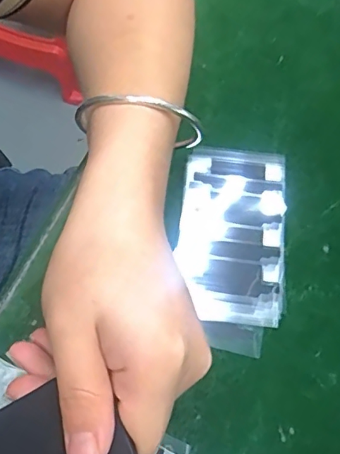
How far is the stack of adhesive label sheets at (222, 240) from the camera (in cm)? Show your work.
Opposite edges: (231, 150), (226, 351)
Real span: about 11.4 cm
Span in the image = sqrt((231 - 226)^2 + (351 - 150)^2) = 201 px
Focal length: about 490 px
Distance from the camera = focal length * real span / span in the image = 490 * 11.4 / 201 = 27.8 cm
